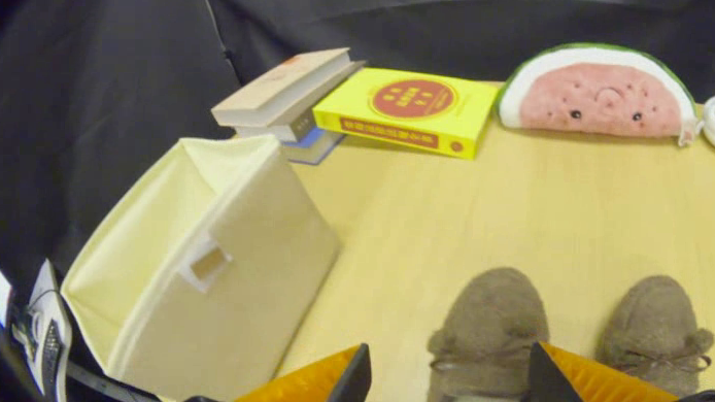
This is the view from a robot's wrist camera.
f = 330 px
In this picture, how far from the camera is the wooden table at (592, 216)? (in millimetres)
About 297 mm.

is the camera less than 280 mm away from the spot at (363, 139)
no

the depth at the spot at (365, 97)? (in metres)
Looks like 0.527 m.

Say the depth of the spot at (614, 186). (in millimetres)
318 mm from the camera.

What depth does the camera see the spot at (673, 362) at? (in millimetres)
It's roughly 110 mm from the lens.

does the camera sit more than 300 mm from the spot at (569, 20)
yes

